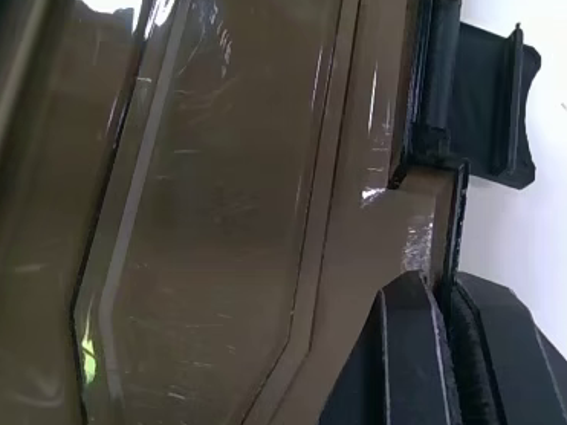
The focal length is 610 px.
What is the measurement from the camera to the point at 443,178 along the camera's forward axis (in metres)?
0.108

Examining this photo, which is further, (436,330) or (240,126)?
(240,126)

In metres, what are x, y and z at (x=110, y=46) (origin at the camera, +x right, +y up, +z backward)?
(-0.032, 0.031, -0.121)

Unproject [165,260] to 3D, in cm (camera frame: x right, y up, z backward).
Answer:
(-2.0, -0.9, -10.8)

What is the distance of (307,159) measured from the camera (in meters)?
0.119

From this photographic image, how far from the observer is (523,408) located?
0.060 m

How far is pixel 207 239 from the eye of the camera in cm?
11.1

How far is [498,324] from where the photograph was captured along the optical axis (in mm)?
71

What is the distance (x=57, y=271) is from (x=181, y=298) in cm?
2.1

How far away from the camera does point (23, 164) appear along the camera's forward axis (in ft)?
0.363

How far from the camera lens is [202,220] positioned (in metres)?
0.112

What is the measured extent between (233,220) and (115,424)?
4.0 centimetres

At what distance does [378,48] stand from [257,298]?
0.060 m

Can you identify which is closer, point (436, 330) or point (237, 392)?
point (436, 330)

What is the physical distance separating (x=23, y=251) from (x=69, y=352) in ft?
0.062

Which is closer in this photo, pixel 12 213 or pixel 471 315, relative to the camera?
pixel 471 315

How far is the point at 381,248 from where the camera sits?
0.373 feet

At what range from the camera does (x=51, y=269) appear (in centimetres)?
10.5

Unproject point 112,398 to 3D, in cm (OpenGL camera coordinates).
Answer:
(-2.8, -3.0, -9.9)

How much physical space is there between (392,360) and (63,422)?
0.058m
